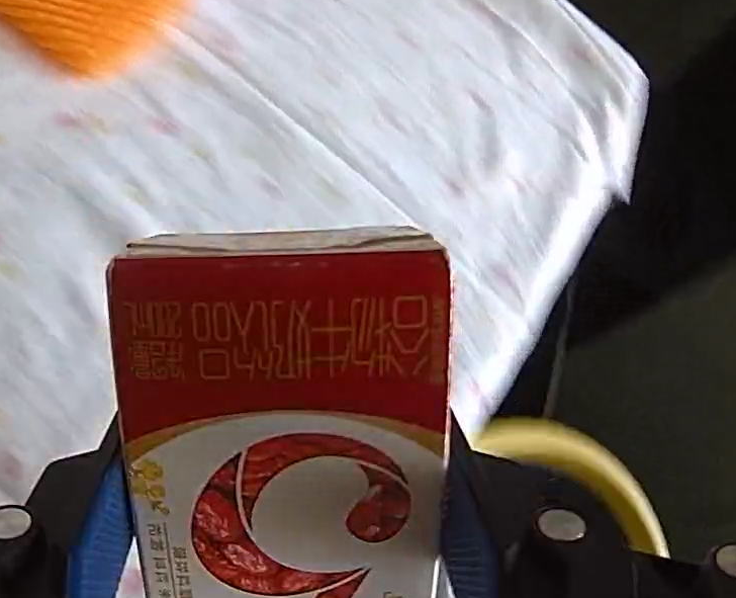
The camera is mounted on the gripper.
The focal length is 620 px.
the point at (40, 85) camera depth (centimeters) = 21
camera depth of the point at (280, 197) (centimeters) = 24
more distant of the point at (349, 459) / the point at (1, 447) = point at (1, 447)
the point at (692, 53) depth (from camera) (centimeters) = 123
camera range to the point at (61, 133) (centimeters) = 21
